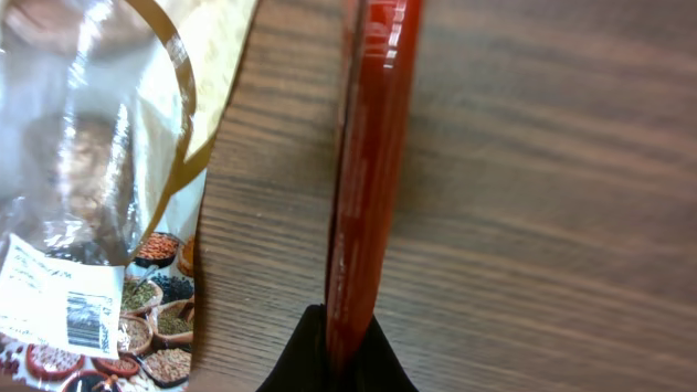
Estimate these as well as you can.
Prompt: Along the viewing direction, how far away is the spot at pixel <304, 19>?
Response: approx. 13.0 centimetres

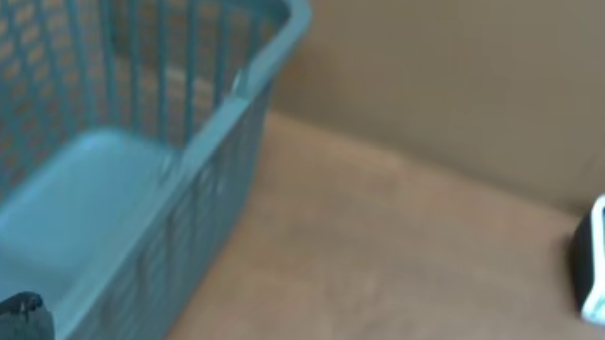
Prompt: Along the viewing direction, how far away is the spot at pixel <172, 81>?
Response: approx. 61.3 centimetres

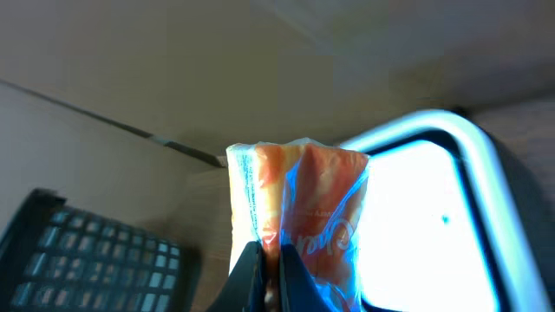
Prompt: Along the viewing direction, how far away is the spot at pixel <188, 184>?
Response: approx. 74.6 centimetres

